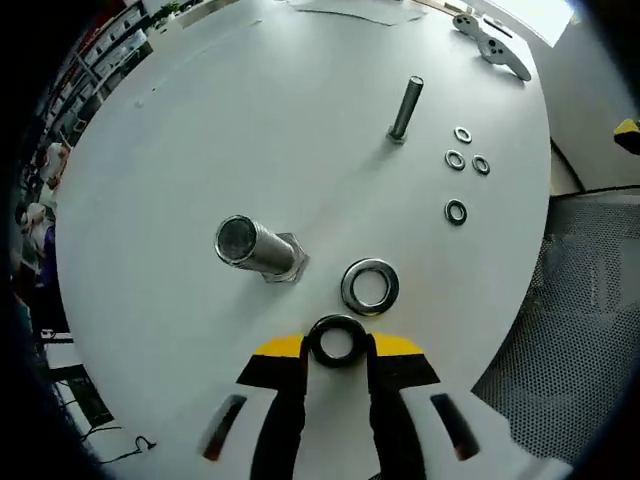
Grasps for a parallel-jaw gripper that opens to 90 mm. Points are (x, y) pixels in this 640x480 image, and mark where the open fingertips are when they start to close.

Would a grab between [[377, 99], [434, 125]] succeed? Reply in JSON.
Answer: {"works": true}

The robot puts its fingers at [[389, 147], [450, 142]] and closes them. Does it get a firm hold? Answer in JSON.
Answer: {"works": false, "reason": "misses"}

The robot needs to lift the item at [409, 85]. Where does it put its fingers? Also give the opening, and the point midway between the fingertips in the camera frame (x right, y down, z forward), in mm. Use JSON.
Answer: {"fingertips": [[366, 104], [441, 120]], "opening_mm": 56, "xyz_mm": [49, -92, 121]}

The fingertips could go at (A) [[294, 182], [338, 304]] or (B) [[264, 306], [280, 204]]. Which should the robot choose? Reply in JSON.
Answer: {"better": "B", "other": "slips"}

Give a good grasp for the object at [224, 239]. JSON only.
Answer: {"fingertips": [[224, 266], [308, 237]]}

